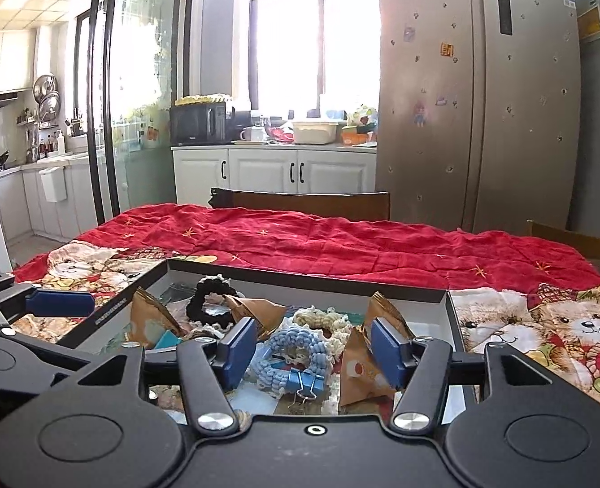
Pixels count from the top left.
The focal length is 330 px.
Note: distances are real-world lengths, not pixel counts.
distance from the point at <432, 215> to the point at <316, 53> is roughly 142.8 cm
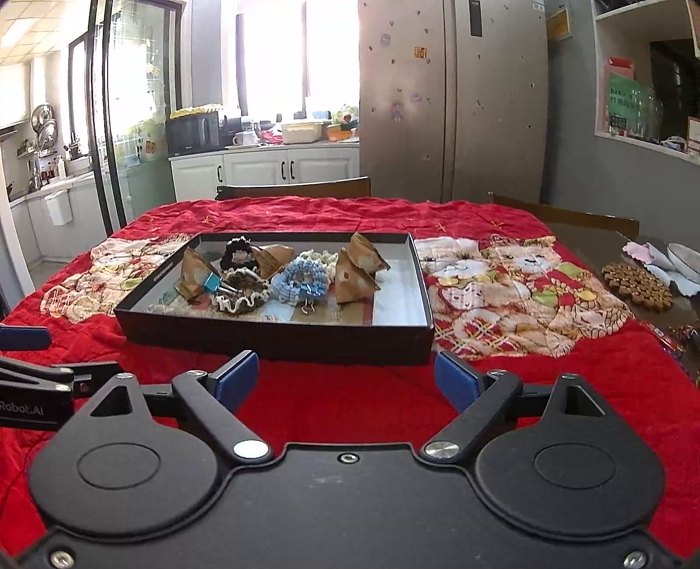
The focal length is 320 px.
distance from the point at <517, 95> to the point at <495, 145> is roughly 28.1 cm
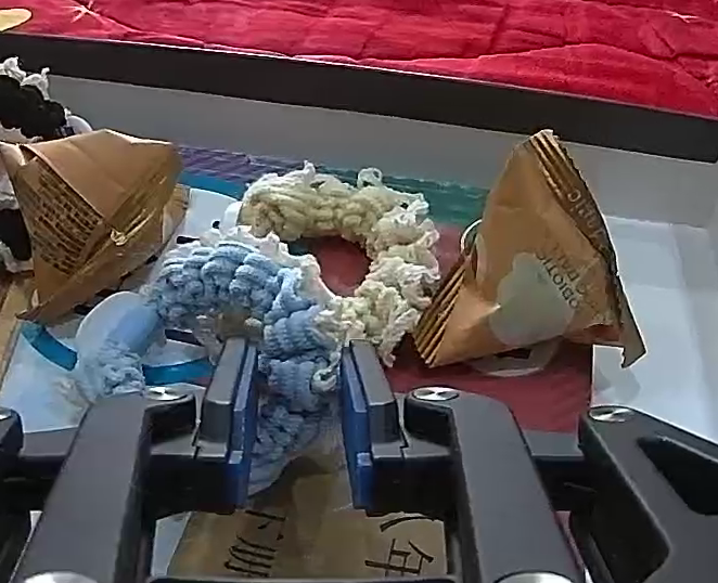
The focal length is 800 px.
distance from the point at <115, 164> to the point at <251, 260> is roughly 6.0 cm
